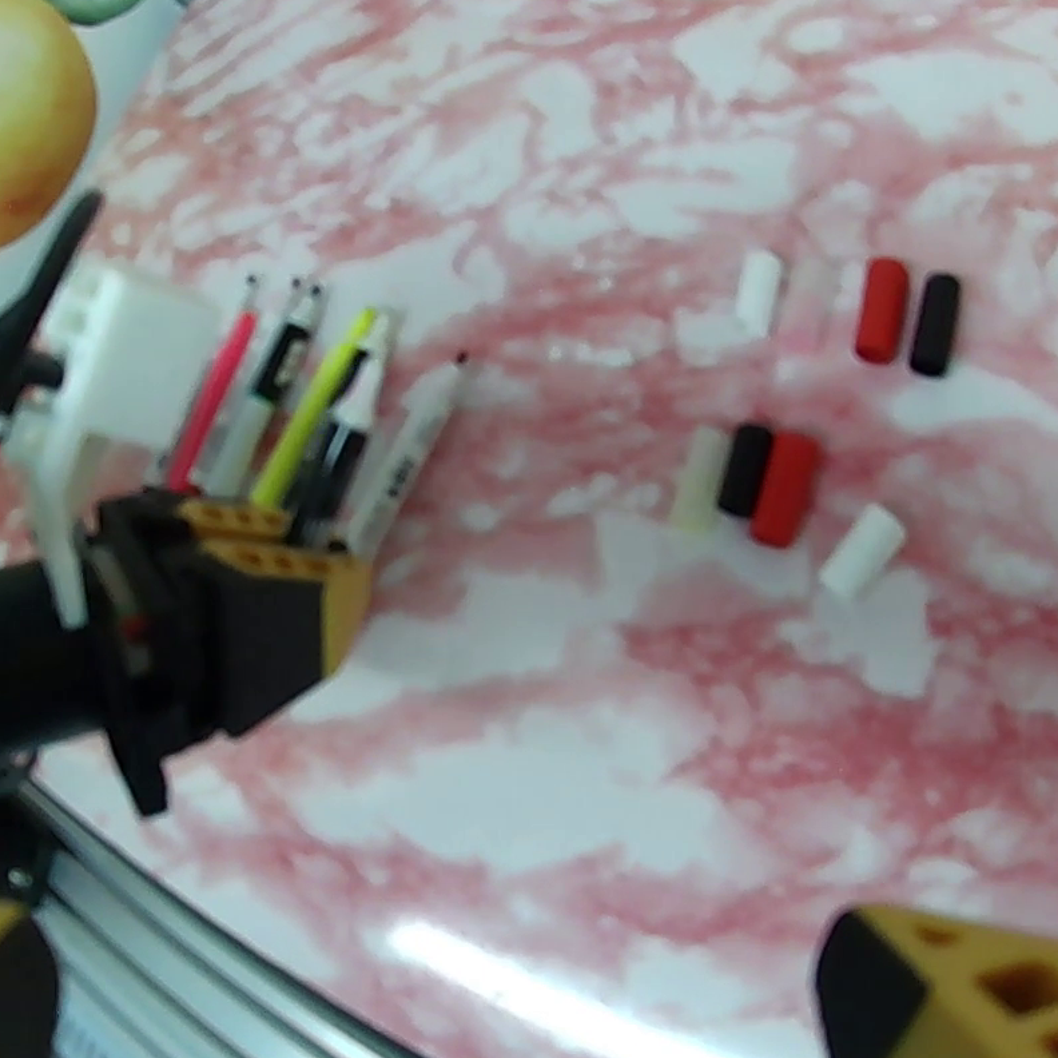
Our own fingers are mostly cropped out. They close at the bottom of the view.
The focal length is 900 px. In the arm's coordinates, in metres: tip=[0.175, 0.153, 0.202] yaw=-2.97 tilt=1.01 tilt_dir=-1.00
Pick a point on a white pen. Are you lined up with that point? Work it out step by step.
White pen: at (410, 448)
Where the gripper would land if lowered straight down: (789, 916)
Gap right in the image ≈ -0.130 m
Gap up in the image ≈ 0.196 m
Image right, in the arm's axes = (cos(yaw), sin(yaw)) = (cos(-2.97), sin(-2.97)) = (-0.985, -0.171)
Image up, in the arm's axes = (-sin(yaw), cos(yaw)) = (0.171, -0.985)
Move = gap right × image right + gap up × image up = -0.130 × (-0.985, -0.171) + 0.196 × (0.171, -0.985) = (0.162, -0.171) m
Target = tip + move = (0.175, 0.153) + (0.162, -0.171) = (0.337, -0.018) m
Distance to move = √(0.162² + (-0.171)²) = 0.236 m
Lined up (within 0.02 m)? 0.236 ≥ 0.02, so no
